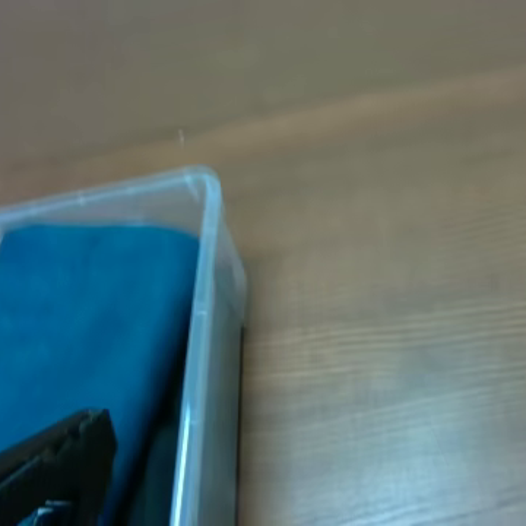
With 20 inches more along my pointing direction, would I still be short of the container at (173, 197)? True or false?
false
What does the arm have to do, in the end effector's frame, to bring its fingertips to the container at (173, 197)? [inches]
6.3 inches to the left / 2.5 inches down / 14.7 inches forward
